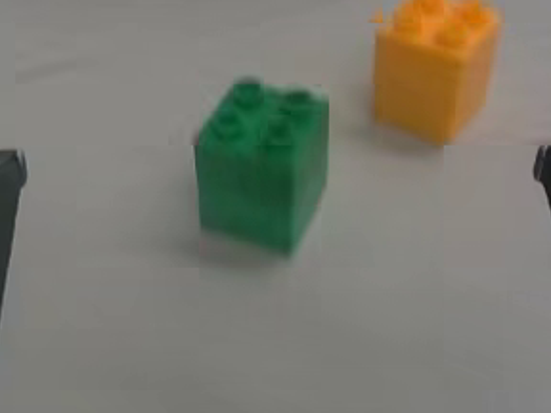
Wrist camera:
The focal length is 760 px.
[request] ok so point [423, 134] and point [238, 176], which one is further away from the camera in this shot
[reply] point [423, 134]
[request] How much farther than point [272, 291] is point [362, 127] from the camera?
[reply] ~5.2 cm
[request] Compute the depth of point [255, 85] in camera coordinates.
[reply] ~21.5 cm
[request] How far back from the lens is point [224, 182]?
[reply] ~21.0 cm
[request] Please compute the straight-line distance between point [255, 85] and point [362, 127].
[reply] ~5.4 cm
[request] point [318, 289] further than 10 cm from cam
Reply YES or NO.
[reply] YES
